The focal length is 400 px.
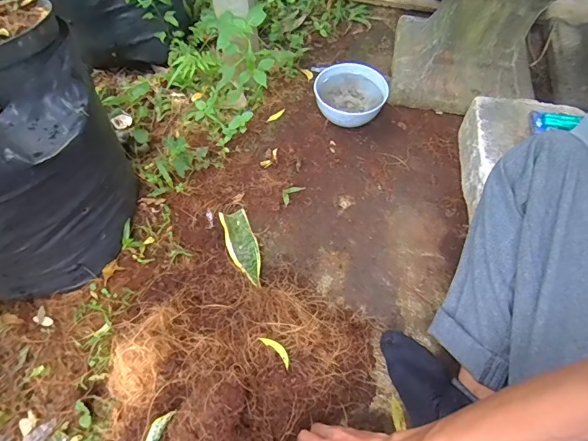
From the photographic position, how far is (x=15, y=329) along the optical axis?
599 mm

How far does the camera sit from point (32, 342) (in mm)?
597

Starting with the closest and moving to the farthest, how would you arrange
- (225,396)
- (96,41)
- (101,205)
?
(225,396) < (101,205) < (96,41)

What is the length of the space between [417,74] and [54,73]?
2.290 feet

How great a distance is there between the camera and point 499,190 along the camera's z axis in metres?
0.50

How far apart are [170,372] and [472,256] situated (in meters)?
0.42

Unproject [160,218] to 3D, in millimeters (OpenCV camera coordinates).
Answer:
(-247, -3, 721)

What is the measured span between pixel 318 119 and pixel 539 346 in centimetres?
58.8

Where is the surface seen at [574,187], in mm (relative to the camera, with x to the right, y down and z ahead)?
(307, -36, 443)

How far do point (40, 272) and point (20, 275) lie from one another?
0.084 feet

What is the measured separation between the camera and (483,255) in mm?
495

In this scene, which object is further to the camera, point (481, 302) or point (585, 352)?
point (481, 302)

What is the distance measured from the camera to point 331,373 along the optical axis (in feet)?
1.78

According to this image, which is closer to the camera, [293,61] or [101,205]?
[101,205]

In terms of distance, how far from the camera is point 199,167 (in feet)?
2.57

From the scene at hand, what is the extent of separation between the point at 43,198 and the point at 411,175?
63.1 centimetres

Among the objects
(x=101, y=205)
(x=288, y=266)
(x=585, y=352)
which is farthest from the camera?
(x=288, y=266)

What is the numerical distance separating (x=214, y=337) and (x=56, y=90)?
389mm

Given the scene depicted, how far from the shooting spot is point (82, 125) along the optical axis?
0.53m

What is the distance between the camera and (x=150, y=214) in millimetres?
728

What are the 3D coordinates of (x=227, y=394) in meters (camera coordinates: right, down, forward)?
(-0.079, 0.205, 0.464)

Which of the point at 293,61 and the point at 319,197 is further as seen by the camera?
the point at 293,61

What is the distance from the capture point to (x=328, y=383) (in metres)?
0.55
